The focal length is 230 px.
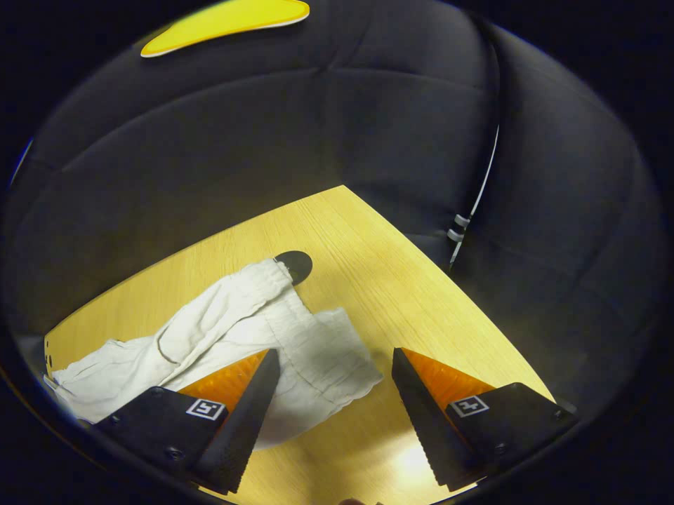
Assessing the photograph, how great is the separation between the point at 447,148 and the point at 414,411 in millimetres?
376

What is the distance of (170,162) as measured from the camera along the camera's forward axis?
0.19 metres

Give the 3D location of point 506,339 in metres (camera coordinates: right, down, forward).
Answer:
(0.157, 0.089, 0.148)

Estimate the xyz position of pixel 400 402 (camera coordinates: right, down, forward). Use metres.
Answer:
(0.050, 0.130, 0.131)

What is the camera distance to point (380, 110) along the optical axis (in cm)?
24.8

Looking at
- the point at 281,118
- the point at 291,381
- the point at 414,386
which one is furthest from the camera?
the point at 281,118

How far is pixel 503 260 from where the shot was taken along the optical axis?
32.8 cm

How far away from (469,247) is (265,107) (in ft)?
1.41

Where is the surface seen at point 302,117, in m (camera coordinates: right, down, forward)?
(-0.040, -0.187, 0.225)

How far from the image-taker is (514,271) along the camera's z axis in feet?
1.03

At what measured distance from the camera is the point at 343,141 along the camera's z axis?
0.28 metres

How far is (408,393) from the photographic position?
3.87 inches

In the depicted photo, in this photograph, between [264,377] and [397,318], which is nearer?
[264,377]

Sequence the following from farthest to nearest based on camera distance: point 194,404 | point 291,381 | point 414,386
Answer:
point 291,381 → point 414,386 → point 194,404

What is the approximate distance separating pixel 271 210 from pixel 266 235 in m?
0.06

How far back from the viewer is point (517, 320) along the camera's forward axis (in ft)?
1.09

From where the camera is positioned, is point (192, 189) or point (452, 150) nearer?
point (192, 189)

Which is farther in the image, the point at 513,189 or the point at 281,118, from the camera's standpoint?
the point at 513,189

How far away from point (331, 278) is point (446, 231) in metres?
0.31

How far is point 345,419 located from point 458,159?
0.42 meters

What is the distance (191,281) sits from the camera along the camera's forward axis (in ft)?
0.83

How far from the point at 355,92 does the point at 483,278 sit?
0.43 metres

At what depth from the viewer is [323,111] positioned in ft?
0.75
